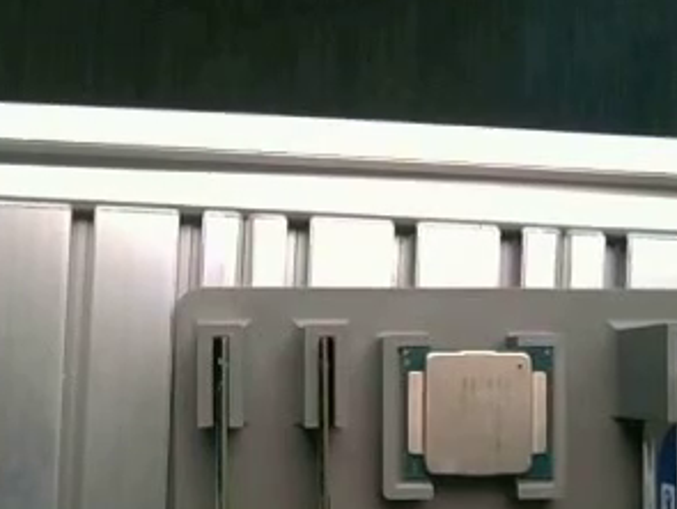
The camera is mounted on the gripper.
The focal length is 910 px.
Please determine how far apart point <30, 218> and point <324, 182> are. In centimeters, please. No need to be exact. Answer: Around 11 centimeters
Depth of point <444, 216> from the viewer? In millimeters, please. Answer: Around 347 millimeters
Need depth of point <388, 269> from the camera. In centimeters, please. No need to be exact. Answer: Around 34 centimeters
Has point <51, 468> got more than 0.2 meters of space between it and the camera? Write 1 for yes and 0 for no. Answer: 1
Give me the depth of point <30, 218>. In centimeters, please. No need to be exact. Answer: Around 33 centimeters
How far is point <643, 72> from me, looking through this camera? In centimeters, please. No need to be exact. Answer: Around 128 centimeters
